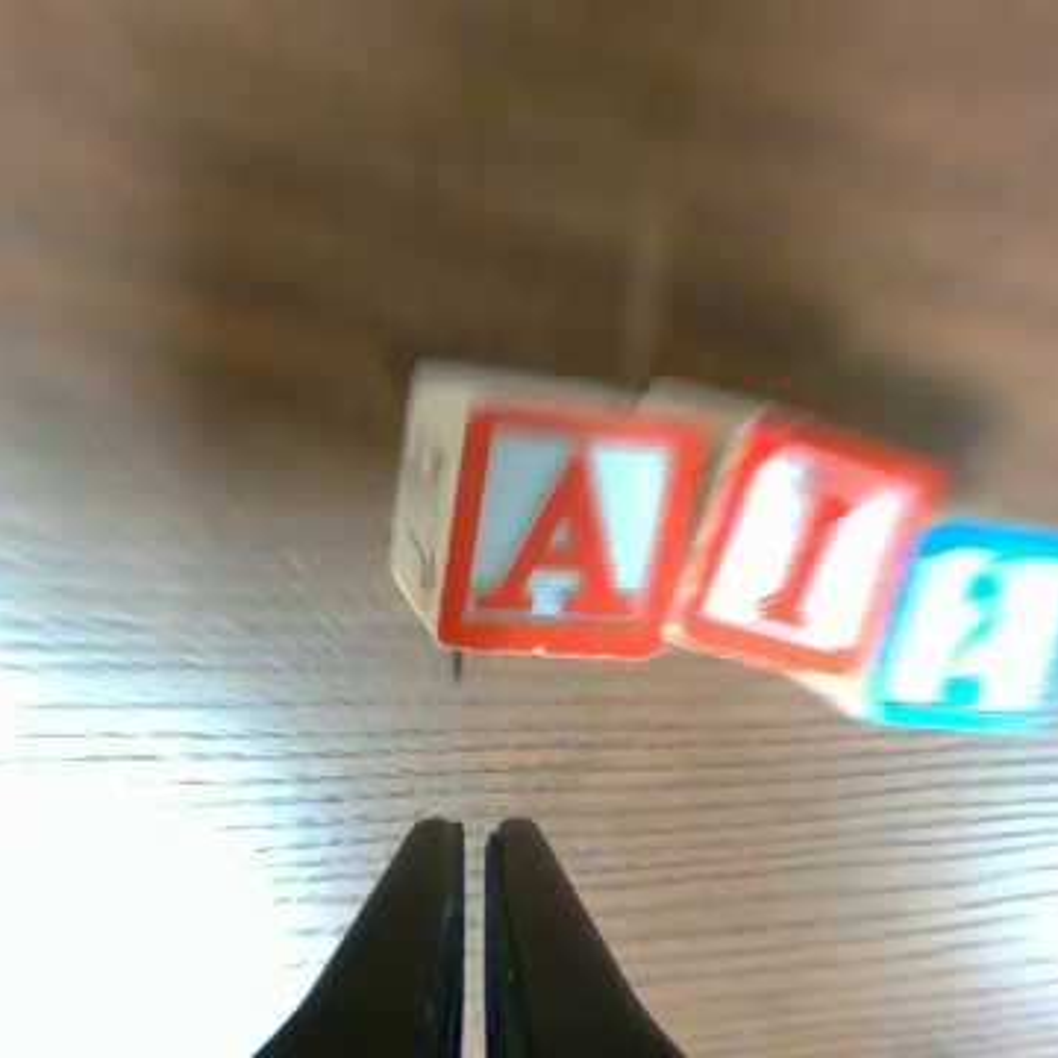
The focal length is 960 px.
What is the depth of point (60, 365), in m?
0.126
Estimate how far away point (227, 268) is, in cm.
12.8
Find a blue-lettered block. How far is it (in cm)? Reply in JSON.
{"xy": [1000, 577], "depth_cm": 13.5}
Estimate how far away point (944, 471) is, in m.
0.165
